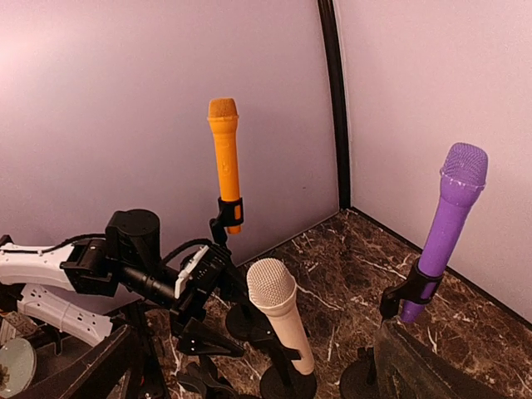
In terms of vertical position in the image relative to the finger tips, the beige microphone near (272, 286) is further up.
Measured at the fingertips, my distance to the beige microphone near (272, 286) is 17.0 centimetres.
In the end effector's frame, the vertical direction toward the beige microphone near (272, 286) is down.
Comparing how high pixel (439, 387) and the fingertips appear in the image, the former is lower.
